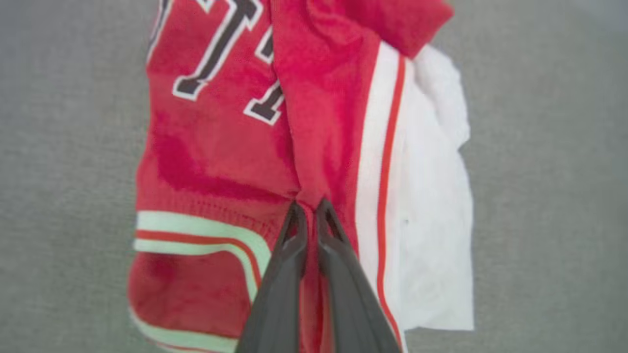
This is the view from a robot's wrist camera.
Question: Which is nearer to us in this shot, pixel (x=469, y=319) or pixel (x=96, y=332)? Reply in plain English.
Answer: It's pixel (x=96, y=332).

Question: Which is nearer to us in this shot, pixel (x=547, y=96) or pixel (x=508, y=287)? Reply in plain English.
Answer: It's pixel (x=508, y=287).

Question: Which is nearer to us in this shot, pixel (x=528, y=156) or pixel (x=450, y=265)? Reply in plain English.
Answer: It's pixel (x=450, y=265).

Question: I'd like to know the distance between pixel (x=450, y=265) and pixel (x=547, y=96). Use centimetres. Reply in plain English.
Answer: 16.6 centimeters or so.

